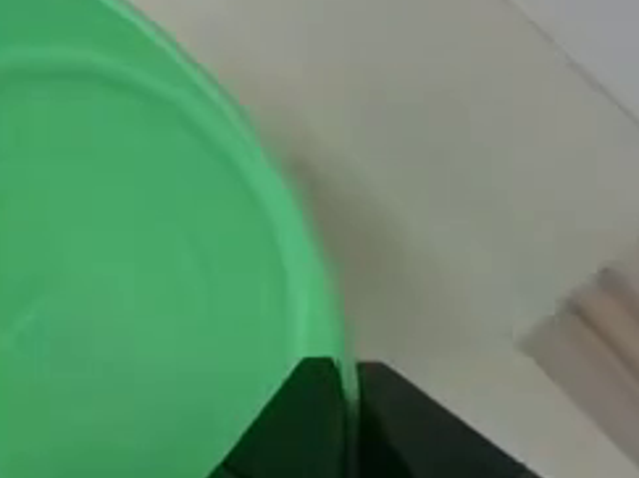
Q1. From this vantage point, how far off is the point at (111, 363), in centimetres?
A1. 14.8 centimetres

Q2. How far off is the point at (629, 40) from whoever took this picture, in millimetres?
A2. 148 millimetres

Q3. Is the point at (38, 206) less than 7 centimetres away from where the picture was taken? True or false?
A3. false

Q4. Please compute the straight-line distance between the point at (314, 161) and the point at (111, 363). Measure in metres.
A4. 0.057 metres

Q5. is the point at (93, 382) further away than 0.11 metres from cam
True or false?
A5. true

